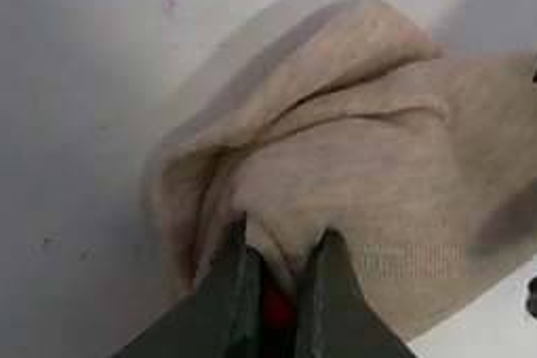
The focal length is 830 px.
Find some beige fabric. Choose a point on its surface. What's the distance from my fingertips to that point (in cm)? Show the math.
Where the fingertips would meet: pixel (294, 246), depth ≈ 14.9 cm
Beige fabric: pixel (449, 165), depth ≈ 16.0 cm
Forward = object depth − fingertip depth = 16.0 − 14.9 = 1.1 cm
Right of the fingertips ≈ 3.0 cm
Down from the fingertips ≈ -1.4 cm
Straight-line distance = √(forward² + right² + down²) = √(1.1² + 3.0² + (-1.4)²) = 3.5 cm
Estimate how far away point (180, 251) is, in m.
0.157
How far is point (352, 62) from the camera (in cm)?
16.7
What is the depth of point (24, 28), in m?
0.132
